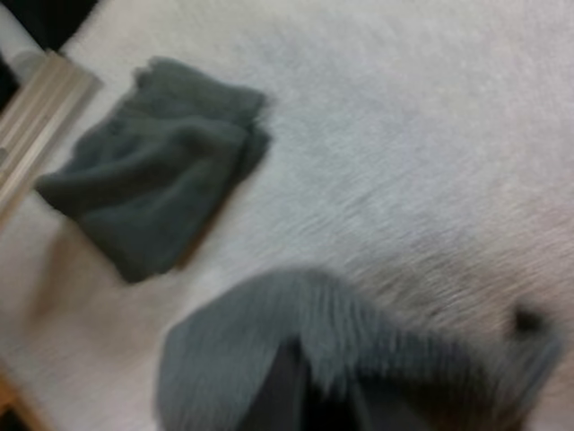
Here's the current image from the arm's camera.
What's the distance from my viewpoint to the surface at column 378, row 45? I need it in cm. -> 35.6 cm
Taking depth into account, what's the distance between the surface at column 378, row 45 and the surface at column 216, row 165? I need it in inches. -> 5.2 in
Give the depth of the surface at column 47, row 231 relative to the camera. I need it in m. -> 0.464 m
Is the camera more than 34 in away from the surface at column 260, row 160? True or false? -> false
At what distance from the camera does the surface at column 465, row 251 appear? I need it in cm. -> 31.0 cm
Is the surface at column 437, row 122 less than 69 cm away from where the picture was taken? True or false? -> true
